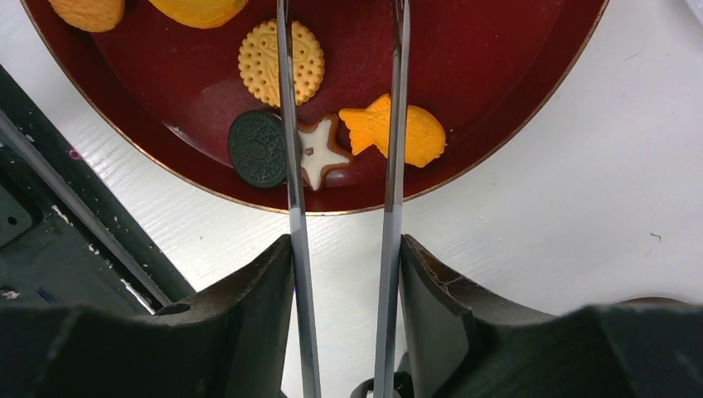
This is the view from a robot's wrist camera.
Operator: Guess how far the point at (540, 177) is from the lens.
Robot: 0.230 metres
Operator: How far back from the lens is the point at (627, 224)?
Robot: 0.239 metres
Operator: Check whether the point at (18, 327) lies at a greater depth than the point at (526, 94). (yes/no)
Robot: No
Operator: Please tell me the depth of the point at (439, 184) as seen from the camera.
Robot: 0.206 metres
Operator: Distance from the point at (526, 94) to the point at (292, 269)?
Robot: 0.160 metres
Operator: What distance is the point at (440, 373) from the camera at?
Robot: 0.079 metres
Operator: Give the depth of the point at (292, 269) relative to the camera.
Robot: 0.134 metres
